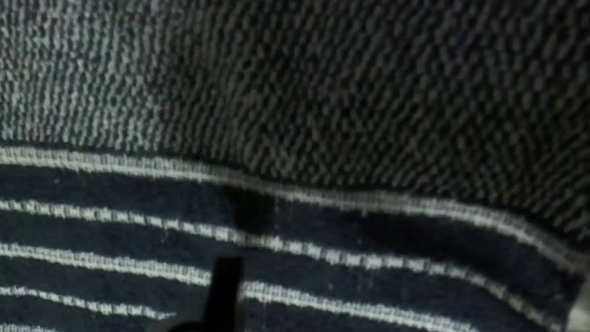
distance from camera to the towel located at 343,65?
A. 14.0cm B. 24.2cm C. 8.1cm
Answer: A
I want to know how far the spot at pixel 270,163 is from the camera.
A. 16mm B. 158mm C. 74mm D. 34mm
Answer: B
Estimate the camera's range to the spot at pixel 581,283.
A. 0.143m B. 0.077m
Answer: A
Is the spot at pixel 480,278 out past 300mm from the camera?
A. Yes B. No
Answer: B
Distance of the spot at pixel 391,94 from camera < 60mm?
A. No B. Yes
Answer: A
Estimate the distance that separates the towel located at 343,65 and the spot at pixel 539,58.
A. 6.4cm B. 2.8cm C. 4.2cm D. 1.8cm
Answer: C
